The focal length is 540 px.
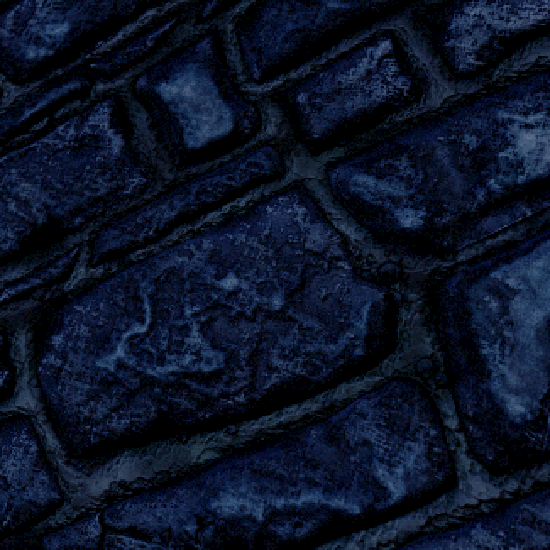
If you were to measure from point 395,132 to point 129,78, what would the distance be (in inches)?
40.4

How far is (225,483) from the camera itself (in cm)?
181

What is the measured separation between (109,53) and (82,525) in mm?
1723

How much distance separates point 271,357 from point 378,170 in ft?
2.34

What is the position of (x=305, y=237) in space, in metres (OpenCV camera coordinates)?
(0.09, -0.14, 1.85)

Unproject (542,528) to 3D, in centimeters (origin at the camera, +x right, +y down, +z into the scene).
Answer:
(70, 66, 169)

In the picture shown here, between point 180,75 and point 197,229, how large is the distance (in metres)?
0.61

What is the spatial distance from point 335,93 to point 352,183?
33cm

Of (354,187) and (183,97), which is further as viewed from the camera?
(183,97)

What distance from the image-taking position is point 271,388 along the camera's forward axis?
182cm

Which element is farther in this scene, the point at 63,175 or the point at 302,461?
the point at 63,175

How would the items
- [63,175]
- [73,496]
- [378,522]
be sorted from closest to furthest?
1. [378,522]
2. [73,496]
3. [63,175]

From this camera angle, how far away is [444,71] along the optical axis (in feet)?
6.04

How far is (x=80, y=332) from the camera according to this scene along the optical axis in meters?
1.92

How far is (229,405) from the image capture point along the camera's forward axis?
1.83m

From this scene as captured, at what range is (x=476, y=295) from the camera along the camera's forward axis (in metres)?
1.76

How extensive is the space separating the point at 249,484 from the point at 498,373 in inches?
32.2

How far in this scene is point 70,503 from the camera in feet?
6.12

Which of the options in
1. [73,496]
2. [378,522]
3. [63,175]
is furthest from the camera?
[63,175]

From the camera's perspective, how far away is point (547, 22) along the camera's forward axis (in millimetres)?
1811

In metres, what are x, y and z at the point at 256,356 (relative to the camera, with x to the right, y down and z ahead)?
(-0.07, 0.25, 1.83)

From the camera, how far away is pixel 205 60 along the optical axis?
1965 millimetres
